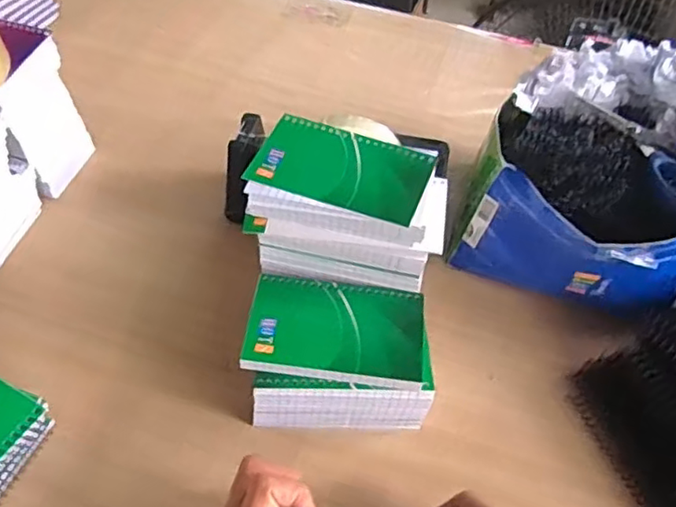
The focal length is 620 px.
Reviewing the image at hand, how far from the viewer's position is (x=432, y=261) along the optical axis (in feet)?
2.017

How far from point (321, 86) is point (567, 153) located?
390 mm

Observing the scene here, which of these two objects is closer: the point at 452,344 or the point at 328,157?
the point at 328,157

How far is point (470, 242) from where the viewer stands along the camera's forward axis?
1.851ft

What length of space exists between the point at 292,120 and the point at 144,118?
0.310m

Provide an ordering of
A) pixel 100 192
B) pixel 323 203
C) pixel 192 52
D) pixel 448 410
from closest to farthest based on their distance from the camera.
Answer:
1. pixel 323 203
2. pixel 448 410
3. pixel 100 192
4. pixel 192 52

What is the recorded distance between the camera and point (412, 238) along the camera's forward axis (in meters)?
0.448

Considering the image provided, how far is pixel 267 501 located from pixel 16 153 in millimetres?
412

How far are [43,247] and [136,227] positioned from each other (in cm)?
9.0

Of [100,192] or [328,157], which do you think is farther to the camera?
[100,192]

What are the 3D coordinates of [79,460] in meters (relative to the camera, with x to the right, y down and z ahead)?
(-0.193, 0.155, 0.458)

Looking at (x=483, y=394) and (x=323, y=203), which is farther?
(x=483, y=394)

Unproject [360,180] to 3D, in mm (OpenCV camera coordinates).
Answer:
(16, -54, 462)

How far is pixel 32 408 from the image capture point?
1.352 feet

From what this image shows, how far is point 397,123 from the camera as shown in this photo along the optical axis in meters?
0.759

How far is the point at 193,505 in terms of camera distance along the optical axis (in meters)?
0.446

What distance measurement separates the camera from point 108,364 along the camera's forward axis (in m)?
0.519

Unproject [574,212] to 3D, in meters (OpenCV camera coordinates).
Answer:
(0.184, -0.032, 0.490)

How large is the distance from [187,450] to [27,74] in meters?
0.359

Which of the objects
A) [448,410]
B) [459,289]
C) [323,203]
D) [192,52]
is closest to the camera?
[323,203]

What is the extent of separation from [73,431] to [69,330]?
0.339 ft

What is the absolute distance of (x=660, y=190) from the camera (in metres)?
0.482

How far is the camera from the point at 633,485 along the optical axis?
47.2cm
